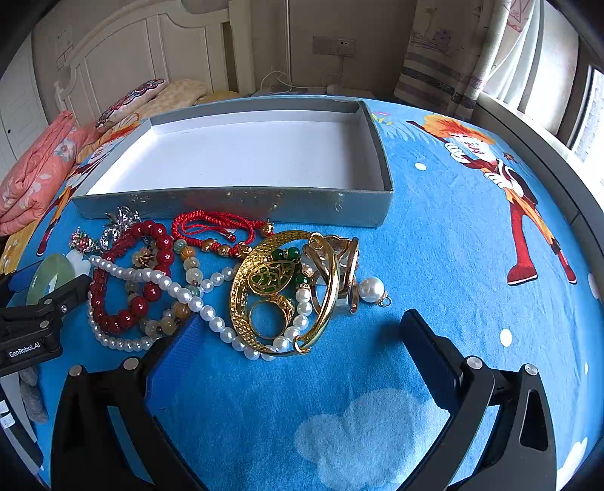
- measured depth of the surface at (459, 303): 11.6 cm
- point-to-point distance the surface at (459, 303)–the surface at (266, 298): 11.5 cm
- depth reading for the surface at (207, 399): 8.9 cm
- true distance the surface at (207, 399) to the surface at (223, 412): 1.0 cm
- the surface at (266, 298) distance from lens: 11.6 cm
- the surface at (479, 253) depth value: 13.8 cm
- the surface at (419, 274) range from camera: 12.9 cm
